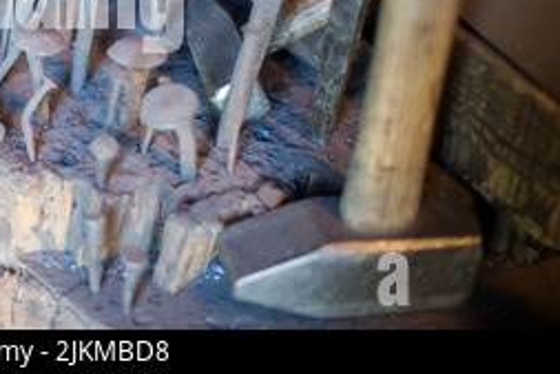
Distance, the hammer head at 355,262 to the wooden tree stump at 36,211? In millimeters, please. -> Roughly 148 millimeters
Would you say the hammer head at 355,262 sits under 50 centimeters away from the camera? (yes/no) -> No
